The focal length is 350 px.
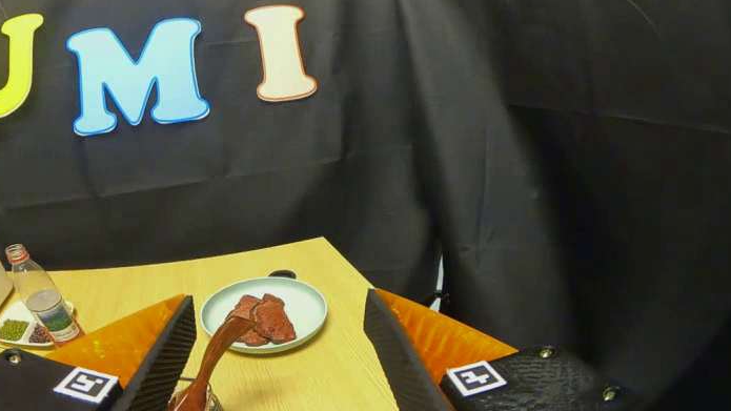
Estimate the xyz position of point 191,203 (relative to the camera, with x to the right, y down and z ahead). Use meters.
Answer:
(-0.435, 0.003, 0.783)

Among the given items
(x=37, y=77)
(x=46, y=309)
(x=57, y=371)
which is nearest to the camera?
(x=57, y=371)

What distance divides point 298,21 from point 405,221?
69.1 cm

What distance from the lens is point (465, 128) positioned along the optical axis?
0.772 metres

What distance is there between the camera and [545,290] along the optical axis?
2.348 feet

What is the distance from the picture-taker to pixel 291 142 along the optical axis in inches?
34.05

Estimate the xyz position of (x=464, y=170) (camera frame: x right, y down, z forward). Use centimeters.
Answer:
(23.9, -8.5, 78.8)

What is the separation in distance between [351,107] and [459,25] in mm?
402

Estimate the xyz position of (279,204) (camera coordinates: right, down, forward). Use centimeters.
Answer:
(-22.8, -0.1, 88.6)

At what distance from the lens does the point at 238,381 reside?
38.2 centimetres

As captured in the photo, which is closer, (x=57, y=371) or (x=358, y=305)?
(x=57, y=371)

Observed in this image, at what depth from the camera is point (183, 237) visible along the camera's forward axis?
2.601ft

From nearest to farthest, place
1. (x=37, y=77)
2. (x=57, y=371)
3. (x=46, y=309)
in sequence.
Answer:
(x=57, y=371)
(x=46, y=309)
(x=37, y=77)

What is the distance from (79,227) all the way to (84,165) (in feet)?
0.639

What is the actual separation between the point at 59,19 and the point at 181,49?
1.268 feet

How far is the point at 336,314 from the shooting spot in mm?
542

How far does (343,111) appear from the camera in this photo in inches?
35.84

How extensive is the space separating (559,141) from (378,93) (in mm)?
501

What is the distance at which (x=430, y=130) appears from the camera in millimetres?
817

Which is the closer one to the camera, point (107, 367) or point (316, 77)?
point (107, 367)

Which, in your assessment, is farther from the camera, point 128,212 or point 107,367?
point 128,212

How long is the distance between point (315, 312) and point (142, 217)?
1.795 feet

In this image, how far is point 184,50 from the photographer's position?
68.1cm
